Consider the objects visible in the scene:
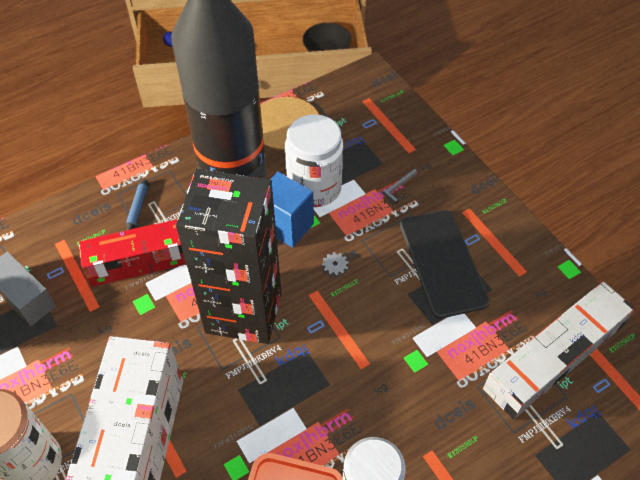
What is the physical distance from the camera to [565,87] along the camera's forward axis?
239.4 centimetres

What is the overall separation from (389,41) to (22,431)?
205.1cm

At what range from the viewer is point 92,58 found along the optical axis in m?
2.471

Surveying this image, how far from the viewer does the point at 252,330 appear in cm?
85.5

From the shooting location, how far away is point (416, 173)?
1012 mm

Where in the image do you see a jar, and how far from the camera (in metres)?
(316, 157), 0.902 metres

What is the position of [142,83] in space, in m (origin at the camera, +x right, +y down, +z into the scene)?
(-0.469, -0.414, 2.041)

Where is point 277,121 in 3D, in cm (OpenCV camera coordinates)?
(-5.9, -16.3, 106.3)

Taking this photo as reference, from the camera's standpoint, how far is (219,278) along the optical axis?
0.773 meters

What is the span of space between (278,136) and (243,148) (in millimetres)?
134

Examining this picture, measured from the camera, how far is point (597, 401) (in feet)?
2.750

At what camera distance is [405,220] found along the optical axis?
964 millimetres

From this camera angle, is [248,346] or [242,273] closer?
[242,273]

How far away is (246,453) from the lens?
80.7 centimetres

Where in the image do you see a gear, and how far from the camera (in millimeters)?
(331, 266), 924 millimeters

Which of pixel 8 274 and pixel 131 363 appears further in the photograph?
pixel 8 274

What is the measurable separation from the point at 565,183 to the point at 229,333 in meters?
1.555

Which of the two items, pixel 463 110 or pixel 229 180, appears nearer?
pixel 229 180

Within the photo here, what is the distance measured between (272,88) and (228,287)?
1401mm
